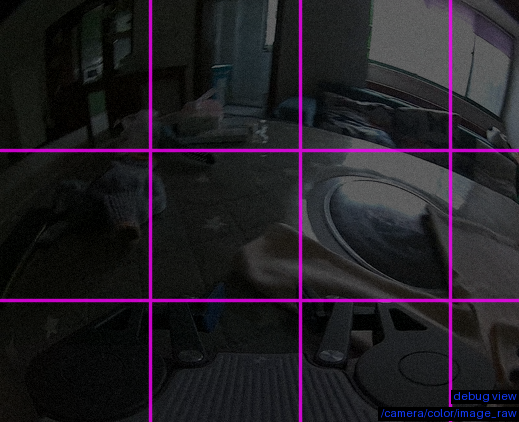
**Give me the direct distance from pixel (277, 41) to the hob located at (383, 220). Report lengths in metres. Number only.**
2.030

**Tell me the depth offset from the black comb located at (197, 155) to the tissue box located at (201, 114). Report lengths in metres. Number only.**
0.076

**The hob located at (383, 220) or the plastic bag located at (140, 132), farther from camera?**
plastic bag

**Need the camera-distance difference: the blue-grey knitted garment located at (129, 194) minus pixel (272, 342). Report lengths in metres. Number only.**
0.051

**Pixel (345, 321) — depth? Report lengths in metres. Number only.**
0.083

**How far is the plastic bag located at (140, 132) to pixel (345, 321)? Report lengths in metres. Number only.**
0.431

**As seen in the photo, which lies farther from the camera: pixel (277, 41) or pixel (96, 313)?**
pixel (277, 41)

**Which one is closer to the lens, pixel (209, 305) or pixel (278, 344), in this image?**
pixel (209, 305)

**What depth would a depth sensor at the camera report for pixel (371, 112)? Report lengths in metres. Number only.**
1.556

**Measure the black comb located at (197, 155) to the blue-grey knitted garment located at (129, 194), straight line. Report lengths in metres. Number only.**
0.169

